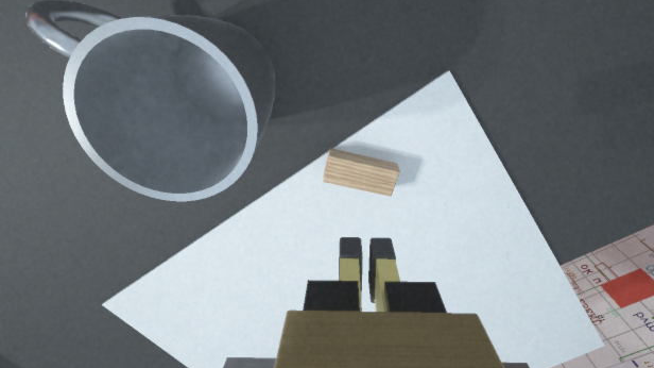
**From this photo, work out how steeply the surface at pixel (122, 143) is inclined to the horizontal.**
89°

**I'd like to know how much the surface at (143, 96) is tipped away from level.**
86°

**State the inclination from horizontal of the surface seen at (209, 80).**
0°

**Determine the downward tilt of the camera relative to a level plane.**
62°

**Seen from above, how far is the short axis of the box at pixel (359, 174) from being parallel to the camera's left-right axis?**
80°

